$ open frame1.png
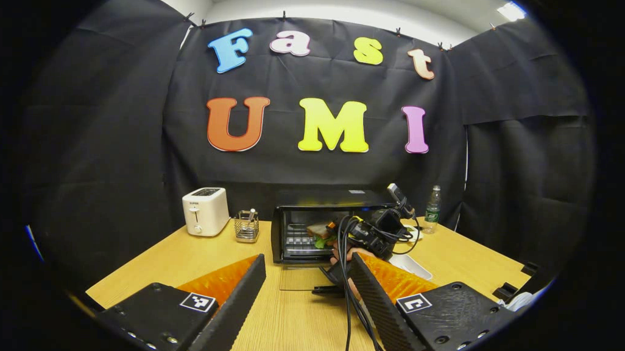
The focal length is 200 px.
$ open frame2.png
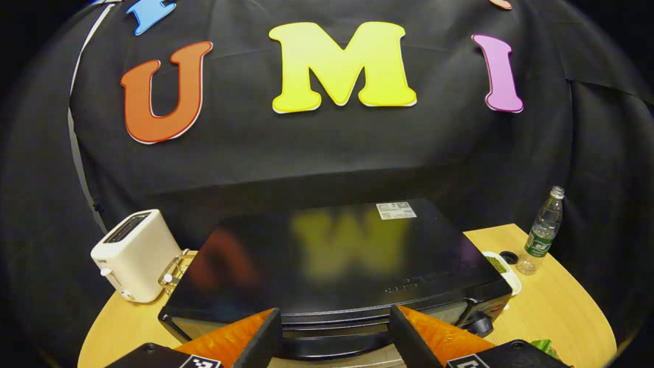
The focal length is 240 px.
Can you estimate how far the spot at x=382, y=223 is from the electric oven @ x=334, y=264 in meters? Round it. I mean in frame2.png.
0.10
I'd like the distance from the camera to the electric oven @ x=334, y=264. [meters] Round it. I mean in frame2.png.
0.20
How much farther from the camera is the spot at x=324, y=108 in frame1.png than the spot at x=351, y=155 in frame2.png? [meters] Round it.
0.35
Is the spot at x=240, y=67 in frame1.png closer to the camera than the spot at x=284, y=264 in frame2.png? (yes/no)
No
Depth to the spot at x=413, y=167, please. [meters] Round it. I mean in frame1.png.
0.98
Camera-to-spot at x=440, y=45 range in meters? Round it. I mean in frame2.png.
0.49
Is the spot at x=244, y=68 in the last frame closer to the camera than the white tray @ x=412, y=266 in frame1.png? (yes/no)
No
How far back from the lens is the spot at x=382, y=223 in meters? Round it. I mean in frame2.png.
0.27
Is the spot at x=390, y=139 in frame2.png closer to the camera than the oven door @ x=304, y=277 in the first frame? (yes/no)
No
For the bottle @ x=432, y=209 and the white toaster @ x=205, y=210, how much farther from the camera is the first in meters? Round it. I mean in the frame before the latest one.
0.09
